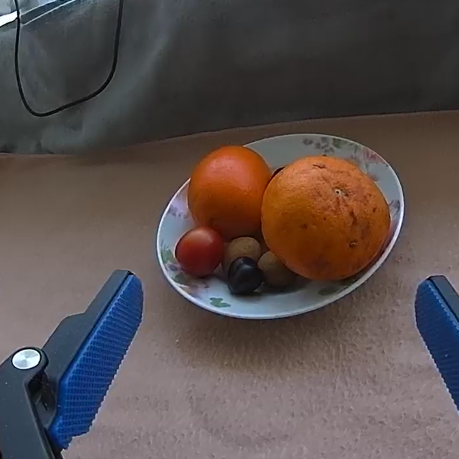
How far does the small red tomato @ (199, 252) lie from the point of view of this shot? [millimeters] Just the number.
248
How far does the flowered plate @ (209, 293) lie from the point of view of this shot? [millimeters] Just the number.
241
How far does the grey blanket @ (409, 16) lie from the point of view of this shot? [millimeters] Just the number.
306
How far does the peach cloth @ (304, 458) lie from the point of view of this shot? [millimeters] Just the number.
162
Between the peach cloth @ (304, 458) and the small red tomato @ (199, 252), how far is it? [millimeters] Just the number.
140
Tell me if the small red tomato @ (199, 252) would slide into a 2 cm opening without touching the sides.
No
